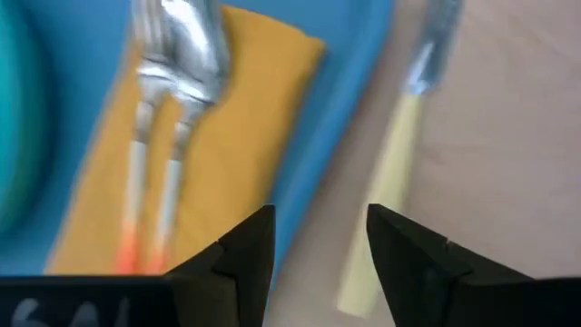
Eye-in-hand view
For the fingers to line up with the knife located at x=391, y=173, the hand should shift 1.5 inches to the right.
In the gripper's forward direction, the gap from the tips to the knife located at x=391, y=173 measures 1.4 inches.
